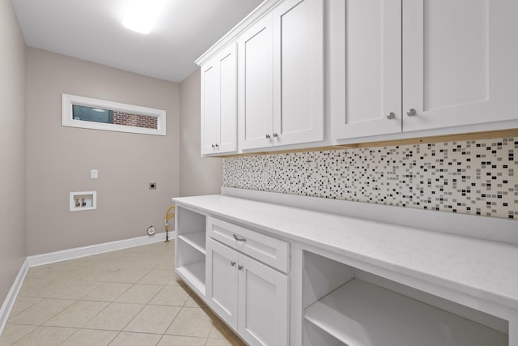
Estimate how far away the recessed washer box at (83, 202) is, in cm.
319.1
